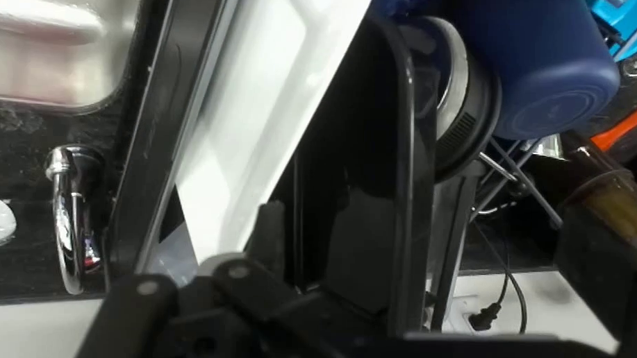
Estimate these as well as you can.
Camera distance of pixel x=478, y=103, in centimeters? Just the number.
28.8

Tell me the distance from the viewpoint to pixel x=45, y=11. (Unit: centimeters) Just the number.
46.7

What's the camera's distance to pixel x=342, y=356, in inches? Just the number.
3.3

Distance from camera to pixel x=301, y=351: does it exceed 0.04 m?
yep

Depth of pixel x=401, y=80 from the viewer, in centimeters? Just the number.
20.4

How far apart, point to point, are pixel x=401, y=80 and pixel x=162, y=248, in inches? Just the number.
10.2

